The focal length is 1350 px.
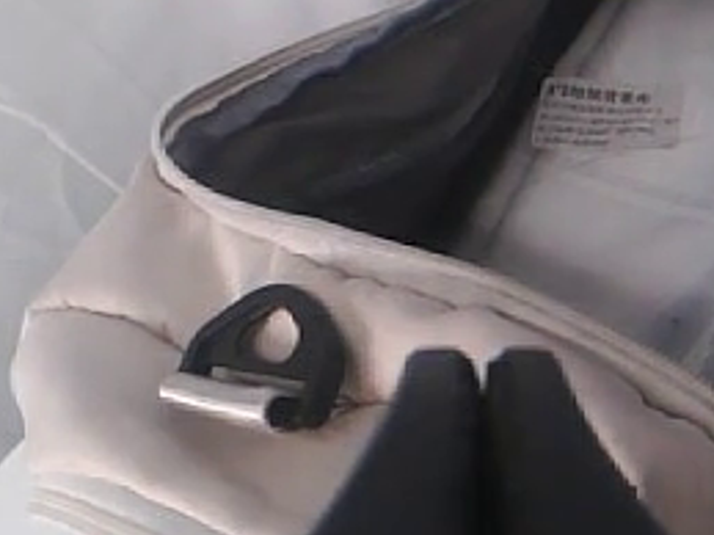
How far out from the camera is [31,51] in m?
0.766

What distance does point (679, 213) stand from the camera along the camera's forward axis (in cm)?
41.1

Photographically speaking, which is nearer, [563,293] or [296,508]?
[296,508]

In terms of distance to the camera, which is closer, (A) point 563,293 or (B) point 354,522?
(B) point 354,522

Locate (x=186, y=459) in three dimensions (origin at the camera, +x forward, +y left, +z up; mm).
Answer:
(289, 34, -38)

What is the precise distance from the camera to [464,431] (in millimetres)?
100

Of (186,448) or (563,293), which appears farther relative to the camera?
(563,293)

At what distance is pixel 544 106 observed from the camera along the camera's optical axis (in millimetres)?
468

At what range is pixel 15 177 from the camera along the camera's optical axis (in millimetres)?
787

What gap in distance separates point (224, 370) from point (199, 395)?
10 millimetres

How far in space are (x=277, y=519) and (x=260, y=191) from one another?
14.1 cm

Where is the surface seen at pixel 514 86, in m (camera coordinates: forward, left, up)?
(0.460, -0.054, 0.062)

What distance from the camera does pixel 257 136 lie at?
38.6 cm

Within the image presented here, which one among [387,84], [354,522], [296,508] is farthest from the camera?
[387,84]

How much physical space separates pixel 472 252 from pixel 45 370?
0.539 feet

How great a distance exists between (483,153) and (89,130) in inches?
15.45

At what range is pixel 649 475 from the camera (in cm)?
23.8

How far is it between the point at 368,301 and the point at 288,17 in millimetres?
565

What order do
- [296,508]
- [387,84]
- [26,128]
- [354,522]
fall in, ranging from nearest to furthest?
[354,522] → [296,508] → [387,84] → [26,128]

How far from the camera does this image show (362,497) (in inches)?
3.64

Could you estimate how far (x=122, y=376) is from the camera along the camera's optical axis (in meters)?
0.320

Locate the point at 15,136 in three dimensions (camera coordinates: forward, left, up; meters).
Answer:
(0.779, 0.191, 0.075)

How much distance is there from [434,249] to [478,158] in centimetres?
3.4
